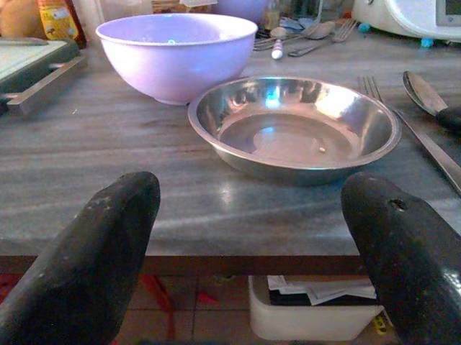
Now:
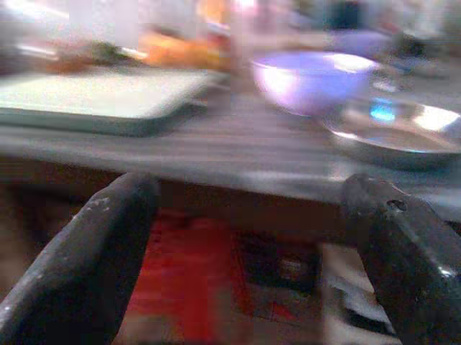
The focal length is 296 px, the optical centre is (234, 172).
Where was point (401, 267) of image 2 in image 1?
on the gripper
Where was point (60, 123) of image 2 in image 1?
out of view
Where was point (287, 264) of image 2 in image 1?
hidden
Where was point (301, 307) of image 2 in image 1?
[228, 292]
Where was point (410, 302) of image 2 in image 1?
on the gripper
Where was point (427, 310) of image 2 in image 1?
on the gripper
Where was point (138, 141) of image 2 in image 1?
out of view
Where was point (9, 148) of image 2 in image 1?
out of view
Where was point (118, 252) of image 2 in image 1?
on the gripper
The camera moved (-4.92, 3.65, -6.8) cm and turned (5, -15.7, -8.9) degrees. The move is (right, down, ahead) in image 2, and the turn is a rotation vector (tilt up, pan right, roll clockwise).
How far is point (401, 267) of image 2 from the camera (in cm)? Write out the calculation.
Same point in image 1: it moves with the camera, so can't triangulate
Estimated depth: about 6.8 cm
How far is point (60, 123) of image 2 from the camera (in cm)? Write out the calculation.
Same point in image 1: out of view, so can't triangulate
Estimated depth: about 31.1 cm
